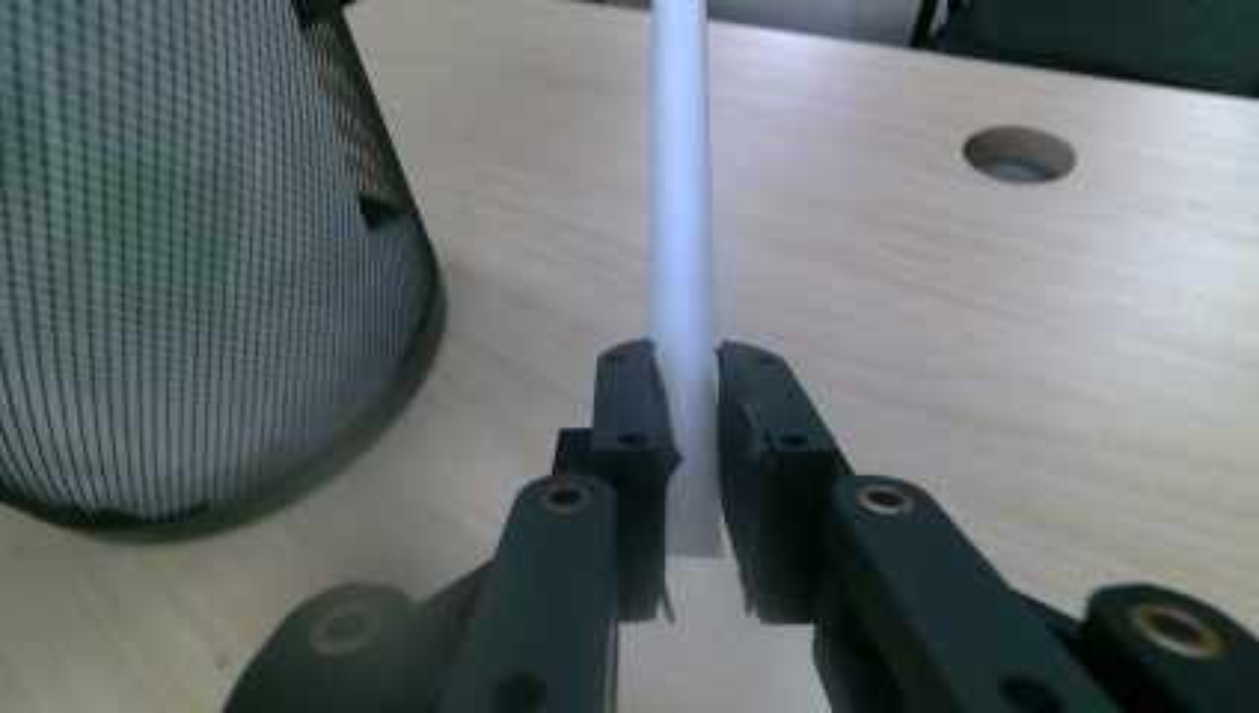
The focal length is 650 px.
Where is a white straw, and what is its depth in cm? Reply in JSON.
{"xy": [684, 331], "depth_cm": 11.1}
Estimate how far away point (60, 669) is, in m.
0.213
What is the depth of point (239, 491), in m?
0.234
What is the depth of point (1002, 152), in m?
0.329
